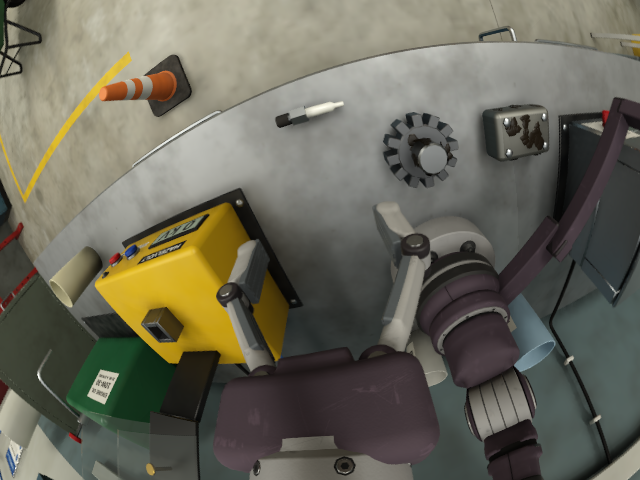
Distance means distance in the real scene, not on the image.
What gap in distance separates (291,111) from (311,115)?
2.3cm

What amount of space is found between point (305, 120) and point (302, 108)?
1.5 centimetres

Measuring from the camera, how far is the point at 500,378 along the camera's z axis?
180 mm

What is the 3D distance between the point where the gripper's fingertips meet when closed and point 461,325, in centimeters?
21.6

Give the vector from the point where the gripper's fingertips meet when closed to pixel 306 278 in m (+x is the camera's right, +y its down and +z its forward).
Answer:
(-0.022, 0.062, 0.286)

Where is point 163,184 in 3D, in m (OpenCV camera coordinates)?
(-0.240, -0.085, 0.330)

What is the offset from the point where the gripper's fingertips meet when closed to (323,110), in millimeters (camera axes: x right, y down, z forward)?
(5, -148, 130)

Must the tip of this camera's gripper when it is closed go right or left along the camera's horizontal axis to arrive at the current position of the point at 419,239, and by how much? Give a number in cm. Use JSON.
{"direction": "right", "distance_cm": 4.0}

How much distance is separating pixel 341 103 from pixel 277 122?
3.01 inches

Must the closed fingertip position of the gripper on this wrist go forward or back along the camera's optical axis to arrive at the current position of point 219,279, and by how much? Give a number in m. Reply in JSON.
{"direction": "forward", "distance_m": 0.137}

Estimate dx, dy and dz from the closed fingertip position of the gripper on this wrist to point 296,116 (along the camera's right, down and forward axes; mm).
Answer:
(-26, -141, 130)

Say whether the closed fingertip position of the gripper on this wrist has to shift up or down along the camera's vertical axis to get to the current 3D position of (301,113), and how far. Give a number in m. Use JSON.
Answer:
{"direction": "up", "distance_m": 0.144}

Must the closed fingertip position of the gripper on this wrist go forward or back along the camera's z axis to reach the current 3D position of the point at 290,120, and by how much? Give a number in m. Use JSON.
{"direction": "forward", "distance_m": 0.137}

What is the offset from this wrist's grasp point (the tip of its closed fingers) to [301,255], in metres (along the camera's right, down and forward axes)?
(-0.028, 0.022, 0.261)

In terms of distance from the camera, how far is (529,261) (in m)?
0.229

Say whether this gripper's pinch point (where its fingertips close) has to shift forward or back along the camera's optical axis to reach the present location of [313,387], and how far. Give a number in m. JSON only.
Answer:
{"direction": "back", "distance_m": 0.078}

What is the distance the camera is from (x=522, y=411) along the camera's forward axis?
0.139 m

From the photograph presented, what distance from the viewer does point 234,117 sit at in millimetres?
279

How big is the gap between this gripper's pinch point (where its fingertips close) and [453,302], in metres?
0.213

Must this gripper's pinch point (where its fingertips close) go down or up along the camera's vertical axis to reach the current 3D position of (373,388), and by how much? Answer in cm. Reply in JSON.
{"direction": "down", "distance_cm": 3.0}
